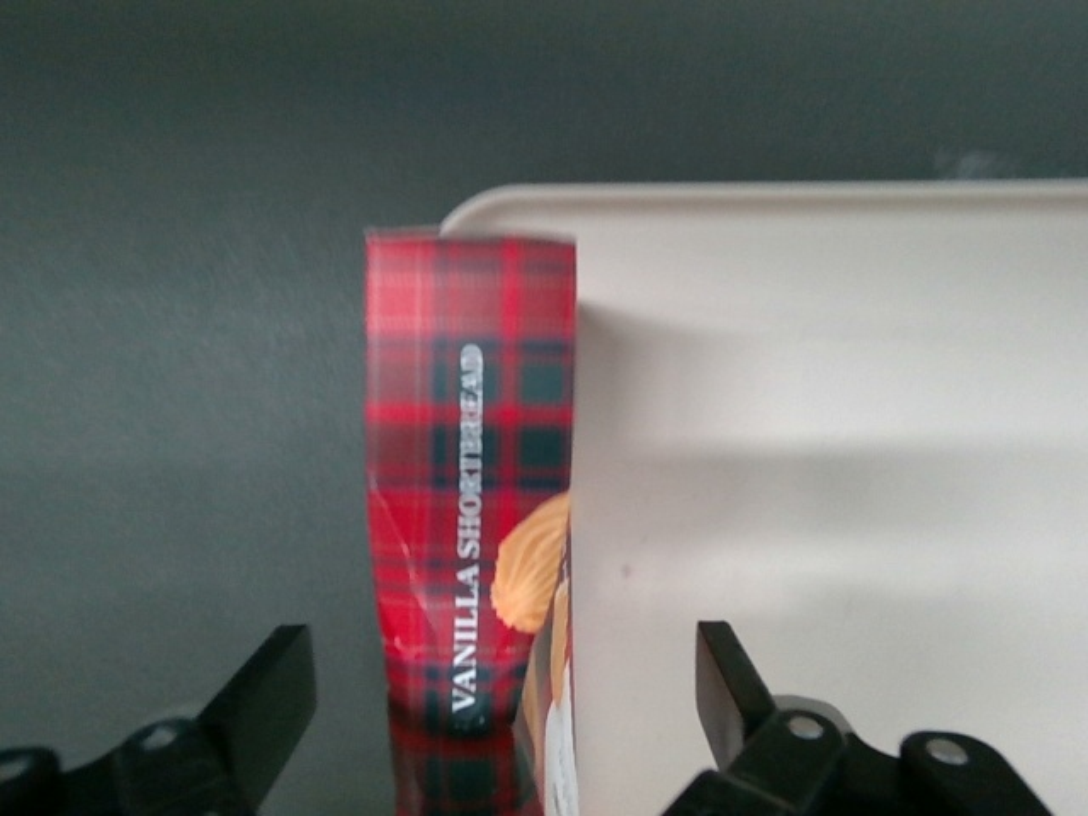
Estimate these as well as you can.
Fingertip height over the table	0.075 metres
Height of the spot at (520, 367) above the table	0.114 metres
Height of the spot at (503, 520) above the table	0.115 metres
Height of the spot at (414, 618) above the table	0.115 metres
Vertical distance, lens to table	0.237 metres
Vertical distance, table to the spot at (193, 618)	0.000 metres
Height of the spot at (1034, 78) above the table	0.000 metres
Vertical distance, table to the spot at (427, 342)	0.115 metres
